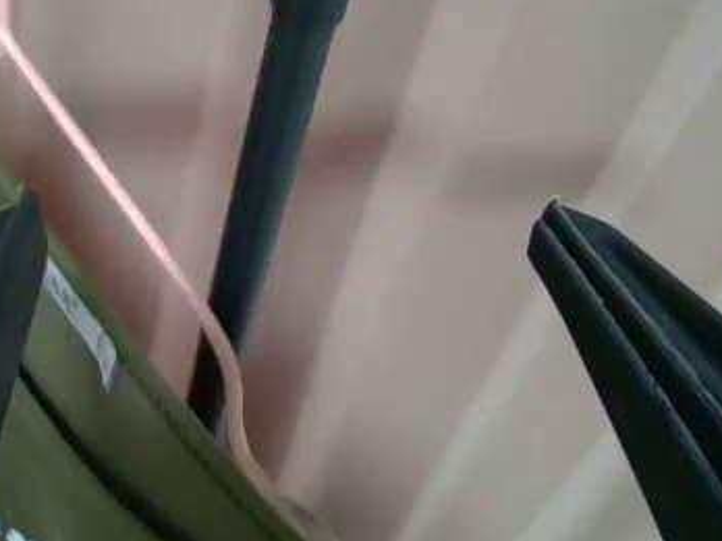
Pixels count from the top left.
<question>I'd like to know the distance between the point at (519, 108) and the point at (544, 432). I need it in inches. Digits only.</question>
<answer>16.8</answer>
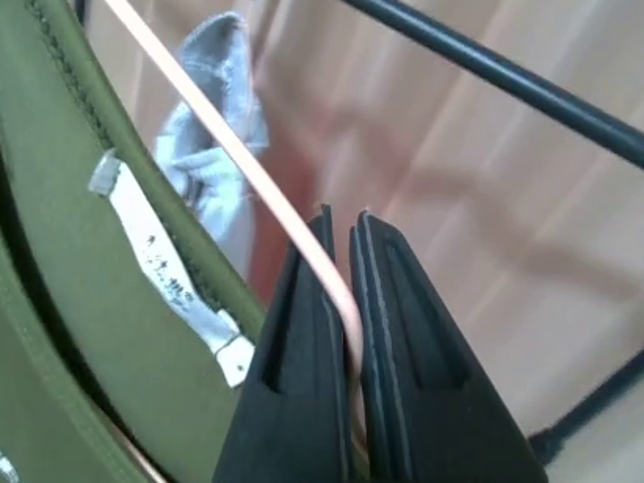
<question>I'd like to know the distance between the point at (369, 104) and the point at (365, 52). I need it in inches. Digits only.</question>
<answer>2.6</answer>
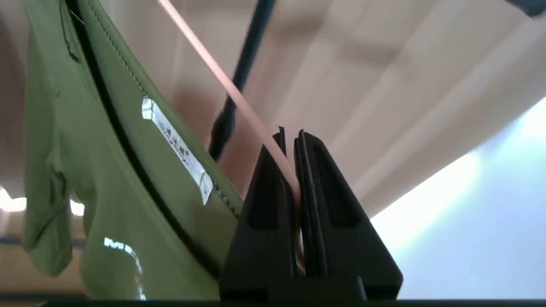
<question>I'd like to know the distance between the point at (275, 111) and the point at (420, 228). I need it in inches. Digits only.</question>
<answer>23.5</answer>
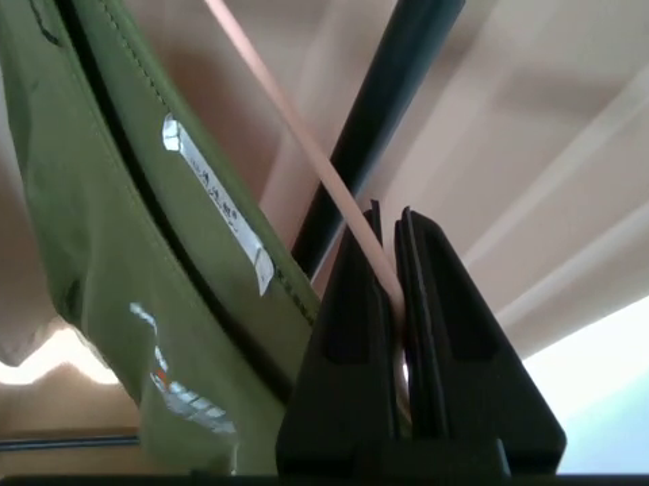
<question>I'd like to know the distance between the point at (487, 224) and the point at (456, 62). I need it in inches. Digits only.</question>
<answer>11.5</answer>
